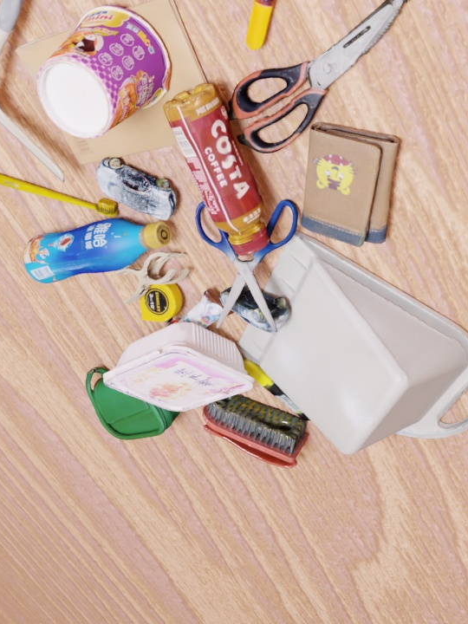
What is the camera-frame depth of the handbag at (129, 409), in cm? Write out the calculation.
Edges: (86, 375), (169, 427)
Real size across the view ≈ 14.2 cm
Apparent size = √((169 − 86)² + (427 − 375)²) = 98 px
Focal length ≈ 800 px
Distance = focal length × real size ÷ apparent size = 800 × 14.2 ÷ 98 = 115.9 cm
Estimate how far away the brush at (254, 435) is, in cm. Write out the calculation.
Edges: (202, 410), (303, 445)
Real size across the view ≈ 14.6 cm
Apparent size = √((303 − 202)² + (445 − 410)²) = 107 px
Distance = focal length × real size ÷ apparent size = 800 × 14.6 ÷ 107 = 109.2 cm
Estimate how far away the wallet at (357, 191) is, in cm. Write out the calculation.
Edges: (356, 128), (340, 241)
Real size across the view ≈ 11.3 cm
Apparent size = √((356 − 340)² + (241 − 128)²) = 114 px
Distance = focal length × real size ÷ apparent size = 800 × 11.3 ÷ 114 = 79.3 cm
